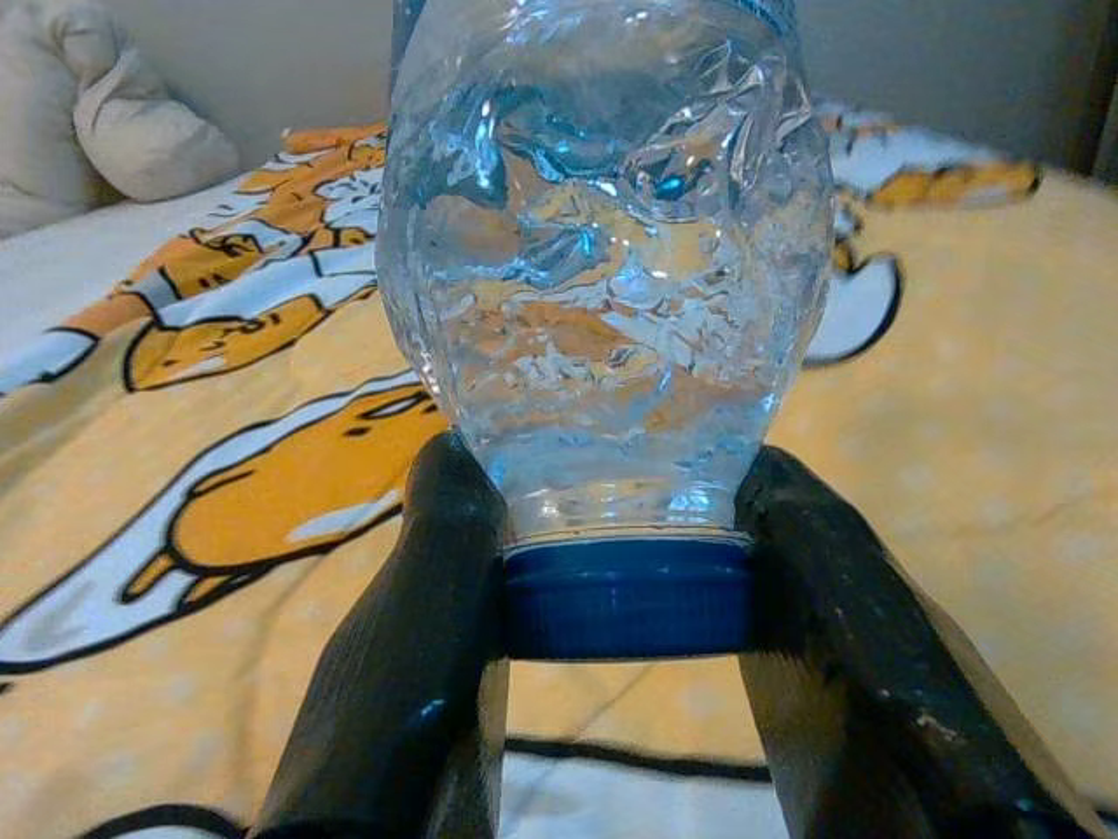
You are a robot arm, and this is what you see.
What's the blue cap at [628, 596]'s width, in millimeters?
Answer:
My estimate is 12 mm.
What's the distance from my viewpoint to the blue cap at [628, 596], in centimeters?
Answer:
The camera is 7.0 cm from the blue cap at [628, 596].
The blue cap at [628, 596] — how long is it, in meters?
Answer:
I'd put the blue cap at [628, 596] at 0.026 m.
